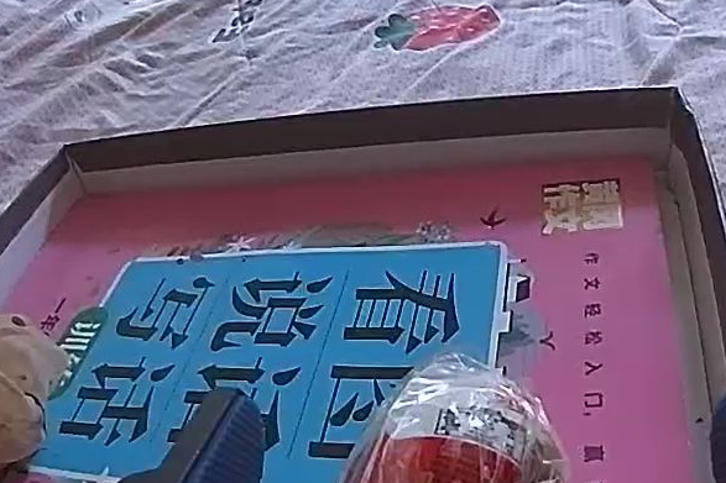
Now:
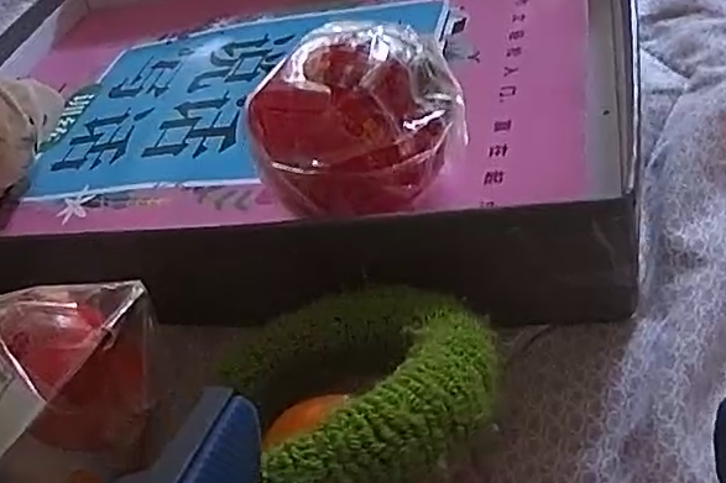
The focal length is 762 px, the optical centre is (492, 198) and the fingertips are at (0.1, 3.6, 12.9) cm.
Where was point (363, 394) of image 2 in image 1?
out of view
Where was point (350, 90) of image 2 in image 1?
out of view
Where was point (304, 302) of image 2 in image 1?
out of view
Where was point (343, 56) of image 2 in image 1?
[447, 464]
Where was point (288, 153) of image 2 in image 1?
out of view
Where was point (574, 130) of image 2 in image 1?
[679, 466]
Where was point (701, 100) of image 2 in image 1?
out of view
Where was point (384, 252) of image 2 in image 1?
out of view
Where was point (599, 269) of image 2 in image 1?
out of view
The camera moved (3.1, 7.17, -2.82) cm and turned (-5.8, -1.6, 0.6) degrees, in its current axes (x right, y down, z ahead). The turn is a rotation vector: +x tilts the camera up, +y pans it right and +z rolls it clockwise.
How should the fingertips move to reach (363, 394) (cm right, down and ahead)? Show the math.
In image 1: out of view, so can't triangulate
Depth ≈ 13.3 cm
Right of the camera = (x - centre x) × depth / focal length = (363 - 492) × 13.3 / 762 = -2.3 cm
Down from the camera = (y - centre y) × depth / focal length = (394 - 198) × 13.3 / 762 = 3.4 cm
Offset = (right, down, depth) - fingertips = (-2.3, 3.4, 13.3) - (0.1, 3.6, 12.9) = (-2.4, -0.2, 0.4) cm
Would the fingertips close on that exact spot? maybe
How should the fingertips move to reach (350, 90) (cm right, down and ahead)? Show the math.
In image 1: out of view, so can't triangulate
Depth ≈ 17.0 cm
Right of the camera = (x - centre x) × depth / focal length = (350 - 492) × 17.0 / 762 = -3.2 cm
Down from the camera = (y - centre y) × depth / focal length = (90 - 198) × 17.0 / 762 = -2.4 cm
Offset = (right, down, depth) - fingertips = (-3.2, -2.4, 17.0) - (0.1, 3.6, 12.9) = (-3.3, -6.0, 4.1) cm
Would the fingertips close on that exact spot? no
